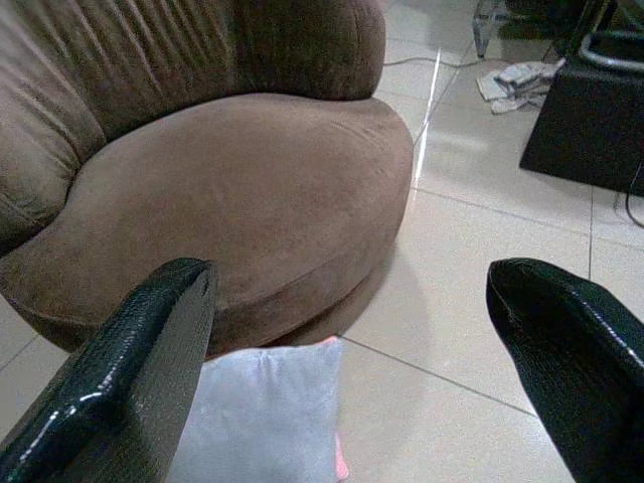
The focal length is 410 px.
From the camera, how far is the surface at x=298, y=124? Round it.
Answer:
Approximately 76 centimetres.
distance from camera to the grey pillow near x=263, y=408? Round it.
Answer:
Approximately 48 centimetres.
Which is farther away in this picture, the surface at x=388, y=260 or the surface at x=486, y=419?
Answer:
The surface at x=388, y=260.
